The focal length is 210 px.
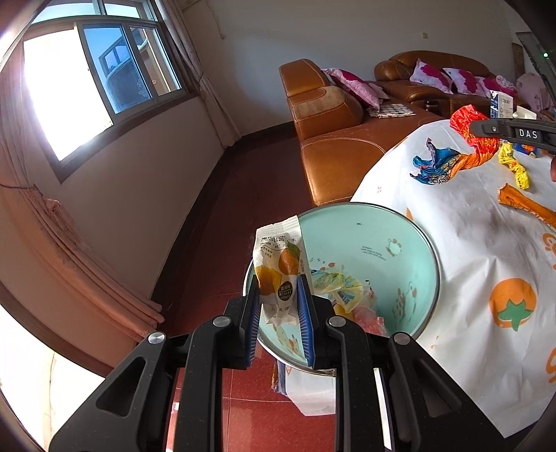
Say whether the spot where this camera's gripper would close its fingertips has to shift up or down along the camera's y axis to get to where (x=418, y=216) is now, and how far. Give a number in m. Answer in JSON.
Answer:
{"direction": "up", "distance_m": 0.051}

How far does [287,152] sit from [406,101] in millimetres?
1305

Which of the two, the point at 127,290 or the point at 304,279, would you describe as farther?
the point at 127,290

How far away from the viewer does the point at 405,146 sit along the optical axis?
34.4cm

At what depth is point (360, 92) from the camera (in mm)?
1191

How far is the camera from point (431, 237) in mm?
207

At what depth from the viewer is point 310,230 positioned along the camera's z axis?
317 millimetres

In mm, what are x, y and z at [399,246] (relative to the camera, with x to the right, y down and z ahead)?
(168, 25, 265)

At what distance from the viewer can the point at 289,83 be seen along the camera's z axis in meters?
1.213

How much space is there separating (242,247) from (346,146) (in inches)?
31.84

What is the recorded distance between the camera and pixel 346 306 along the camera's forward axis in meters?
0.314

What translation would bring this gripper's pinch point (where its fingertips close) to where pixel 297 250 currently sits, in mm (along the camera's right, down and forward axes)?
(13, -20, 10)

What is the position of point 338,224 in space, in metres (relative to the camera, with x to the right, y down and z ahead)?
(0.091, -0.007, 0.312)

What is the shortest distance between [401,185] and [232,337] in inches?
13.48

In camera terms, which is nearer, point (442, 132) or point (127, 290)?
point (442, 132)

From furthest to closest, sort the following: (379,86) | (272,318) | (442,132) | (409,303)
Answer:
(379,86) → (442,132) → (409,303) → (272,318)

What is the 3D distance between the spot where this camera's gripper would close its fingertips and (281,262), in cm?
1.4

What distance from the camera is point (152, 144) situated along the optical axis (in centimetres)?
121.2

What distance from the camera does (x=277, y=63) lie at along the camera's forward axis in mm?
1986

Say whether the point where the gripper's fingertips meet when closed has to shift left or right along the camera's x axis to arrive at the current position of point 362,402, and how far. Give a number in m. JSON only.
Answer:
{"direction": "right", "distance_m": 0.023}

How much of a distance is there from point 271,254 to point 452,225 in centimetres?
20.8

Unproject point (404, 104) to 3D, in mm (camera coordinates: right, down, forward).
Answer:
(996, -978, 1271)

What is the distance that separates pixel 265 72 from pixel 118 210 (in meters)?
2.221

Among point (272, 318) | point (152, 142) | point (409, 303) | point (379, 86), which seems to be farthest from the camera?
point (379, 86)

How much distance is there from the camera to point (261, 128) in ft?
8.271

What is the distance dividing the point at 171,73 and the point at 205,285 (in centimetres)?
214.9
